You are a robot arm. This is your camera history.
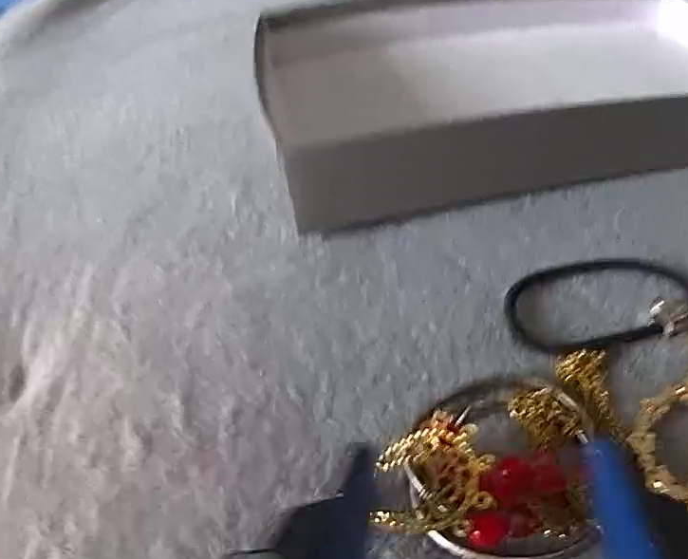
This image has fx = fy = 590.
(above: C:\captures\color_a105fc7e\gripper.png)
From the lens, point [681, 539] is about 7.1 centimeters away.
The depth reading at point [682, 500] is 11.3 centimeters.
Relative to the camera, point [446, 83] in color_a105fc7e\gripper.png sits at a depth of 29.6 centimeters.
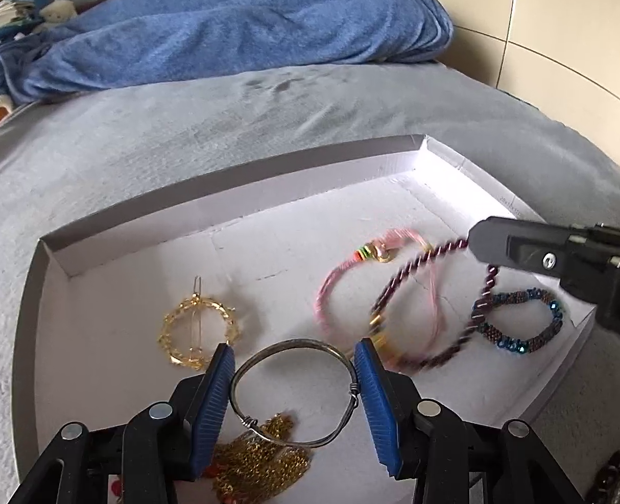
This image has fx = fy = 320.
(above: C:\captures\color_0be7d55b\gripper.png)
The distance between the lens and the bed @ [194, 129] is 32.6 centimeters.
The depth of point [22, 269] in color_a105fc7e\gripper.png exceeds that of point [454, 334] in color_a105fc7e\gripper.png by 6.2 centimeters.
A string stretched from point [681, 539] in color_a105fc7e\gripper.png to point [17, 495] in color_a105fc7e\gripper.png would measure 16.7 centimeters.
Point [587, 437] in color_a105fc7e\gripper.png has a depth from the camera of 13.2 centimeters.
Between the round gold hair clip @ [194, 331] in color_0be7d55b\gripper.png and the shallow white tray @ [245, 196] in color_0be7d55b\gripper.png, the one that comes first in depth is the round gold hair clip.
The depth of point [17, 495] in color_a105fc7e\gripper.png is 14.5 centimeters.
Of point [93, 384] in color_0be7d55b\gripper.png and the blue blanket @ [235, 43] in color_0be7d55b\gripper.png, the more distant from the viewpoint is the blue blanket @ [235, 43] in color_0be7d55b\gripper.png.
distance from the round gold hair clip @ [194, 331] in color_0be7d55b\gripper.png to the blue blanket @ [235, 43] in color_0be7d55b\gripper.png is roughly 75.8 centimeters
